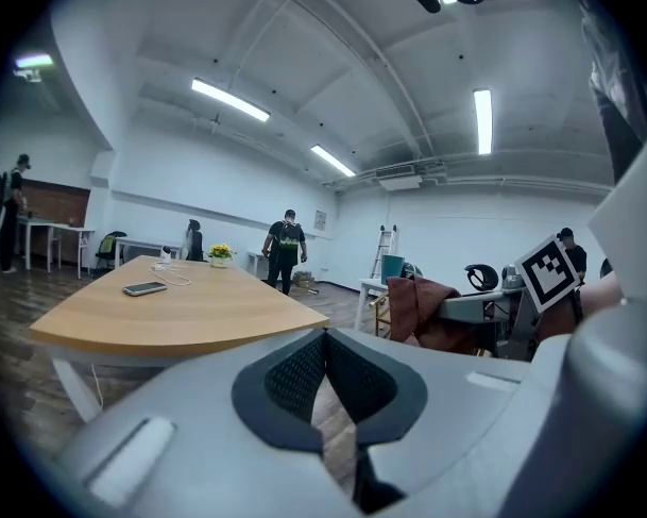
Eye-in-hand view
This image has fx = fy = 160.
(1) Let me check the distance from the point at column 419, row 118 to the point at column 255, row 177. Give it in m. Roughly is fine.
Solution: 3.4
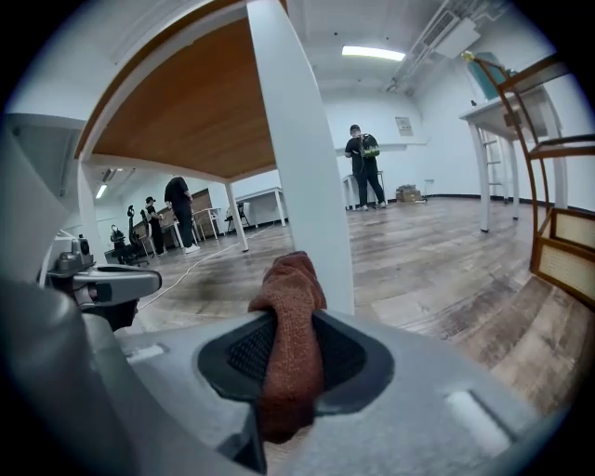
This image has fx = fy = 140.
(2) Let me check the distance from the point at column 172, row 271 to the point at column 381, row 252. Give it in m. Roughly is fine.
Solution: 1.8
